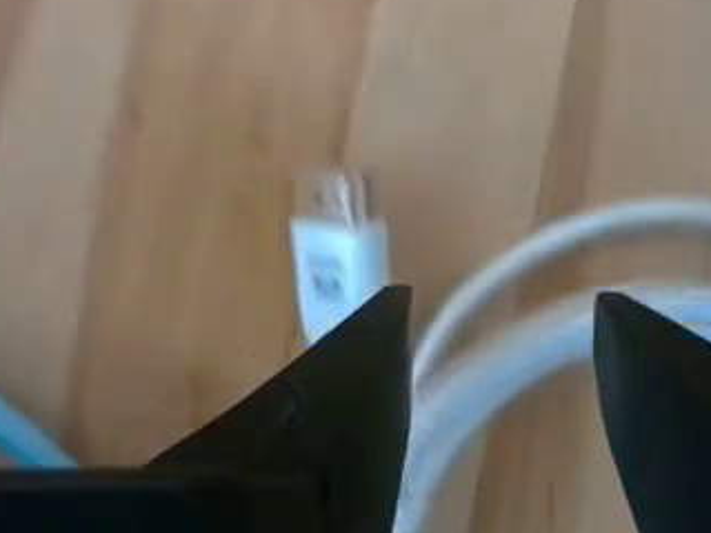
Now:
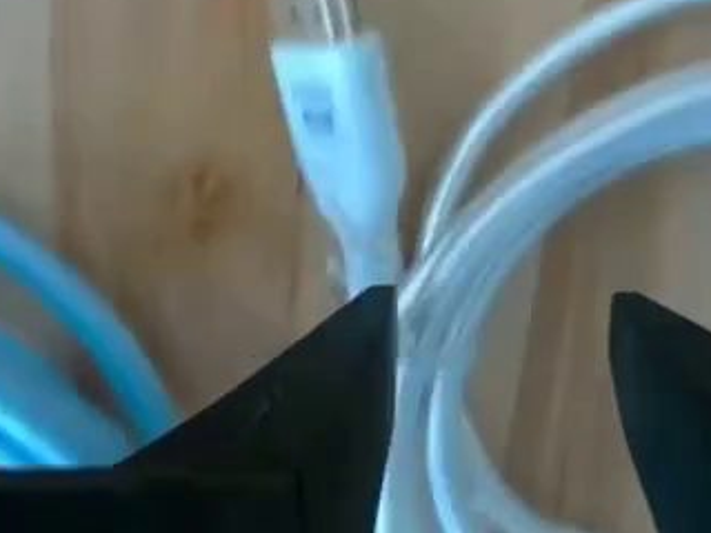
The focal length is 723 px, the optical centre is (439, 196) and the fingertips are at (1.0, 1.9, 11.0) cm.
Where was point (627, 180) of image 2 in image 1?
[560, 383]
